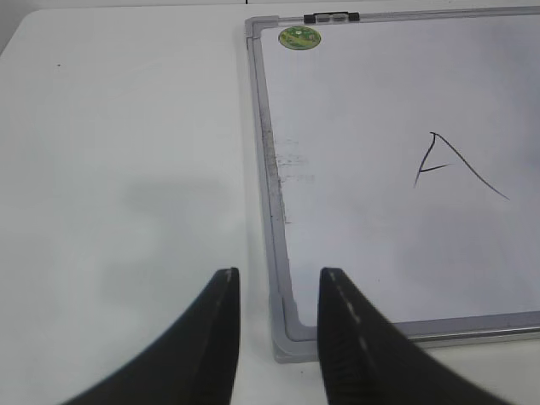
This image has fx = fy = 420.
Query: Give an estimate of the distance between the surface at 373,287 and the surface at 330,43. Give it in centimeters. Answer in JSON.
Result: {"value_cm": 33.7}
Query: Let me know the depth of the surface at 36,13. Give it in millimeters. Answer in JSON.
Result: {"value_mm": 584}
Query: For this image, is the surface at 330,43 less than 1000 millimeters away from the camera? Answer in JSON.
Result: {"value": true}
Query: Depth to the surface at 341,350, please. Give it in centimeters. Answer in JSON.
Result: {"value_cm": 9.0}
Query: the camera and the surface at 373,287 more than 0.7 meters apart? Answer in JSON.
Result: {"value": false}
